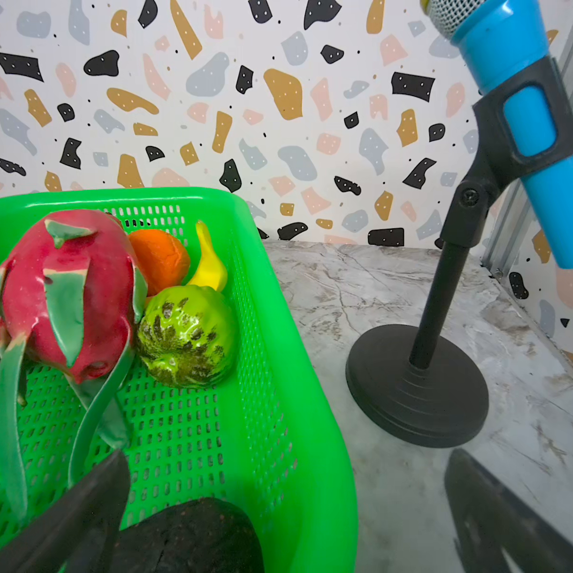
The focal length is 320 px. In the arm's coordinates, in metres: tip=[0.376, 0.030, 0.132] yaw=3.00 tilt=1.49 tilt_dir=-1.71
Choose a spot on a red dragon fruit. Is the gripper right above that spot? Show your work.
Red dragon fruit: at (68, 285)
Going straight down, the gripper lands: below the image
Error right in the image ~ -0.131 m
Error up in the image ~ 0.113 m
Image right, in the arm's axes = (cos(yaw), sin(yaw)) = (cos(3.00), sin(3.00)) = (-0.990, 0.141)
Image up, in the arm's axes = (-sin(yaw), cos(yaw)) = (-0.141, -0.990)
Move = error right * image right + error up * image up = -0.131 * (-0.990, 0.141) + 0.113 * (-0.141, -0.990) = (0.114, -0.130) m
New position = tip + move = (0.376, 0.030) + (0.114, -0.130) = (0.490, -0.100) m
Distance to move = sqrt(0.114**2 + (-0.130)**2) = 0.173 m
Lined up (within 0.02 m)? 0.173 >= 0.02, so no
